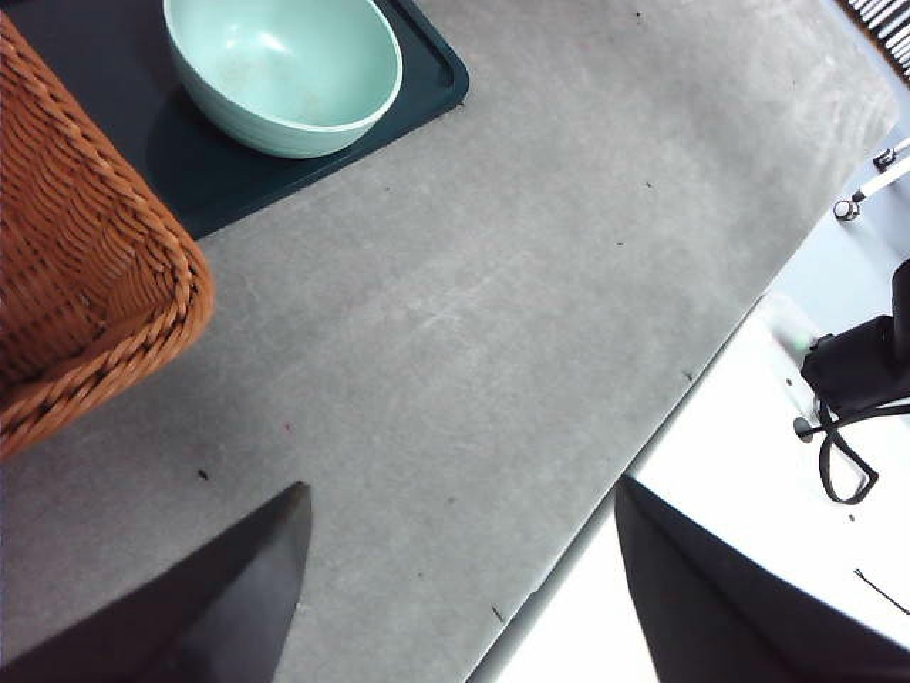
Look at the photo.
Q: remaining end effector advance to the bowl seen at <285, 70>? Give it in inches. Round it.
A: 13 inches or so.
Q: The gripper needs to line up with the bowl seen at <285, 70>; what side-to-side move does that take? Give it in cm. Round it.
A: Just about 11 centimetres left.
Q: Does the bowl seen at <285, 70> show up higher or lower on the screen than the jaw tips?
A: In the picture, the bowl seen at <285, 70> appears higher than the jaw tips.
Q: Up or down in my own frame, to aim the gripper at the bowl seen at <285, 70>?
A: Shift up.
